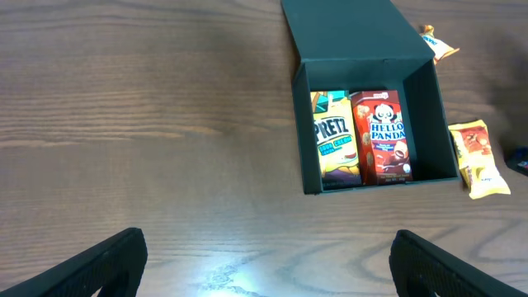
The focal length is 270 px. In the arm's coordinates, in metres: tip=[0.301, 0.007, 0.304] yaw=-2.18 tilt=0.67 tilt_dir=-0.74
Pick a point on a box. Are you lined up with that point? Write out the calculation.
Box: at (365, 53)
Going straight down, the gripper lands at: (244, 214)
Offset right in the image ≈ 0.167 m
Offset up in the image ≈ 0.229 m
Image right, in the arm's axes = (cos(yaw), sin(yaw)) = (cos(-2.18), sin(-2.18)) = (-0.572, -0.820)
Image up, in the arm's axes = (-sin(yaw), cos(yaw)) = (0.820, -0.572)
Move = offset right × image right + offset up × image up = 0.167 × (-0.572, -0.820) + 0.229 × (0.820, -0.572) = (0.092, -0.268) m
New position = tip + move = (0.301, 0.007) + (0.092, -0.268) = (0.393, -0.261) m
Distance to move = √(0.092² + (-0.268)²) = 0.283 m
Lined up (within 0.02 m)? 0.283 ≥ 0.02, so no
